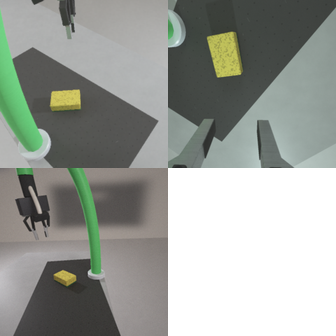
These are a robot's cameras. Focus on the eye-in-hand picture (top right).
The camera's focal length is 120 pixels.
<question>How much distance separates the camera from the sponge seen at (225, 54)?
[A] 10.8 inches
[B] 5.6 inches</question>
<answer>[A] 10.8 inches</answer>
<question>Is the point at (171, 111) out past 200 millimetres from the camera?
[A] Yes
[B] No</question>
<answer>[A] Yes</answer>
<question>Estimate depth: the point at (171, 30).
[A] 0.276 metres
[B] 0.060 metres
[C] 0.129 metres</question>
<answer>[A] 0.276 metres</answer>
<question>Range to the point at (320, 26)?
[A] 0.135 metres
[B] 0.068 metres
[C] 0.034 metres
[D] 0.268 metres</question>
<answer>[D] 0.268 metres</answer>
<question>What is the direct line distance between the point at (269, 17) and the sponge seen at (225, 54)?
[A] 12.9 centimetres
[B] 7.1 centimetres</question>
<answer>[A] 12.9 centimetres</answer>
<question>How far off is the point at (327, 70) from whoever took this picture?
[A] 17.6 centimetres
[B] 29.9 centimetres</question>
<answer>[B] 29.9 centimetres</answer>
